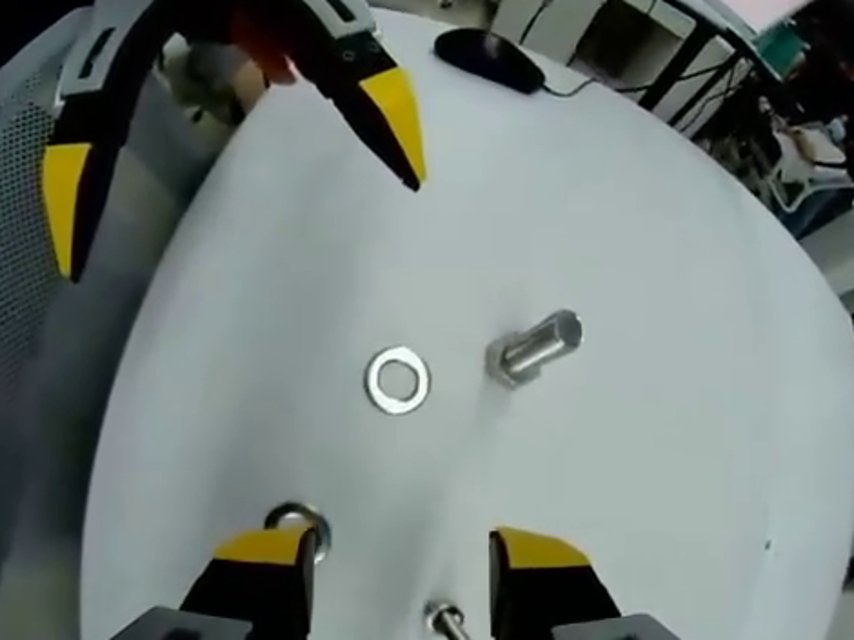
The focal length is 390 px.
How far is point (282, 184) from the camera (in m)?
0.23
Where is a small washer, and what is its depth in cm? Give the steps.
Position in the image: (395, 406)
Edges: (374, 358), (420, 404)
Span in the image = √((420 − 374)² + (404 − 358)²) = 65 px
Real span ≈ 3.5 cm
Distance = focal length × real span ÷ span in the image = 390 × 3.5 ÷ 65 = 21.0 cm
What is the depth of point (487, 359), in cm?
21.5
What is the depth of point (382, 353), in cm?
20.7
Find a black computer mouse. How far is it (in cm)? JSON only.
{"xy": [478, 51], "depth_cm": 26.2}
